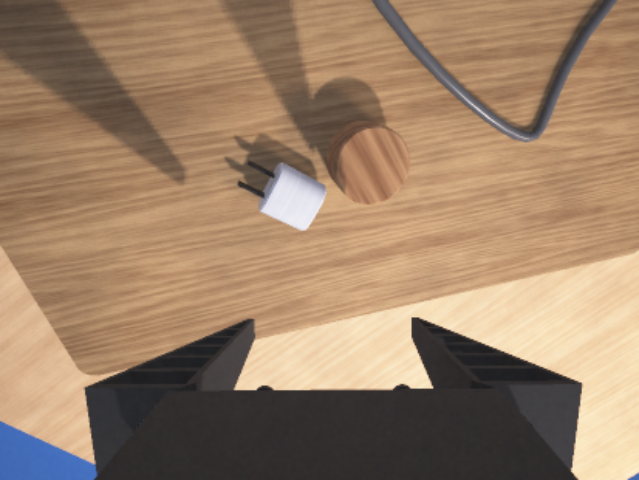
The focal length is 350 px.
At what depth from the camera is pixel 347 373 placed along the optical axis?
0.284 m

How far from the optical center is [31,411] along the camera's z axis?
9.64 inches

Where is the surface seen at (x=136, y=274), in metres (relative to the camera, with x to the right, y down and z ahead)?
(-0.111, 0.022, 0.217)

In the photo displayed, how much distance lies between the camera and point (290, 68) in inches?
7.33

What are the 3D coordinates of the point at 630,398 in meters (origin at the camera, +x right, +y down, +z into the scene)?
(0.365, 0.187, 0.381)

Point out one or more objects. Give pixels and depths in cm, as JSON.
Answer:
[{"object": "plug", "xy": [288, 195], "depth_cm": 19.0}, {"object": "cylinder", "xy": [367, 161], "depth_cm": 18.6}]

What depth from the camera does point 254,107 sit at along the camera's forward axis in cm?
19.1

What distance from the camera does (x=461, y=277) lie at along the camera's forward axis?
0.263 m

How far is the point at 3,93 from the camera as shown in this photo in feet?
0.560

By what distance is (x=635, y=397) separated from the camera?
382 mm

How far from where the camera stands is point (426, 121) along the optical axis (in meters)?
0.209
